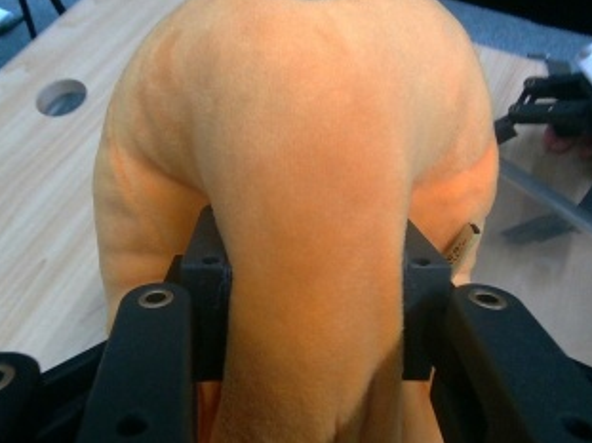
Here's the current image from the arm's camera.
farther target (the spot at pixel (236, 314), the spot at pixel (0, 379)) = The spot at pixel (236, 314)
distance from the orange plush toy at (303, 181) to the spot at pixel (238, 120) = 1.7 cm
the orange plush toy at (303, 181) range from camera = 7.6 cm
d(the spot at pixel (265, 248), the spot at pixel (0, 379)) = 4.7 cm
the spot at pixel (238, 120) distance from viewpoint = 7.8 cm
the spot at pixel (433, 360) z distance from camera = 8.3 cm
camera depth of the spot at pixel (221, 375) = 8.2 cm
